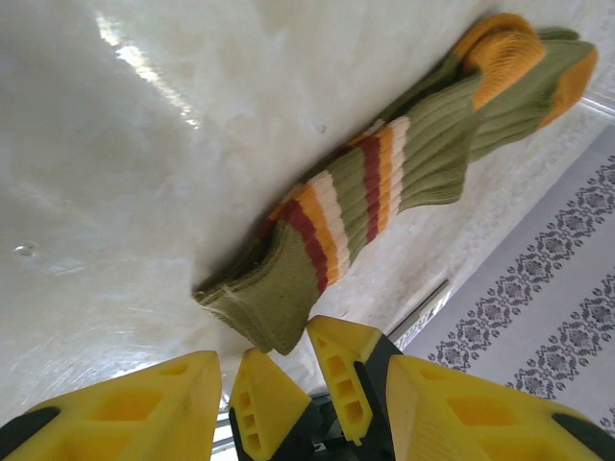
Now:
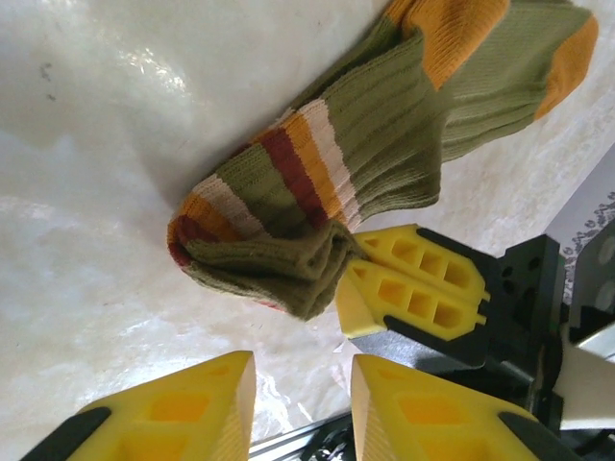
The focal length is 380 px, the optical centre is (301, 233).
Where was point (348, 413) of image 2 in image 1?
[323, 394]
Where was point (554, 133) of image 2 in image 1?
[530, 156]
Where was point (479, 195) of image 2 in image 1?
[474, 196]
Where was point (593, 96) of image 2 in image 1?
[559, 131]
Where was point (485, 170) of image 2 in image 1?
[485, 173]
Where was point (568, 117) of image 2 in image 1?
[541, 144]
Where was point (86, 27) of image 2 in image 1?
out of view
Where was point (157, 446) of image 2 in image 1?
on the gripper
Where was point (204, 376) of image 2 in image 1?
on the gripper
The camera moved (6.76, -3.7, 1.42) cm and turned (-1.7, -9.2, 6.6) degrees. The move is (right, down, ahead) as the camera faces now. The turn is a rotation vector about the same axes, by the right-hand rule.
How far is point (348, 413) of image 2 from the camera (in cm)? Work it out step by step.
Match in image 1: (323, 394)
Lens distortion: small
Corrected for the turn = (323, 394) rotated by (1.7, 9.2, -6.6) degrees = (403, 378)
Parallax in x = 403 - 348 = 55 px
Pixels from centre = 403 - 301 = 102 px
Depth = (focal length * move right - pixels from centre * move ahead) / parallax = (380 * 6.76 - 102 * 1.42) / 55 = (2568.8 - 144.84) / 55 = 2423.96 / 55 = 44.1 cm
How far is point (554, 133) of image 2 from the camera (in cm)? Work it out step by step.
Match in image 1: (530, 156)
Lens distortion: small
Corrected for the turn = (530, 156) rotated by (1.7, 9.2, -6.6) degrees = (612, 101)
Parallax in x = 612 - 554 = 58 px
Pixels from centre = 612 - 301 = 311 px
Depth = (focal length * move right - pixels from centre * move ahead) / parallax = (380 * 6.76 - 311 * 1.42) / 58 = (2568.8 - 441.62) / 58 = 2127.18 / 58 = 36.7 cm
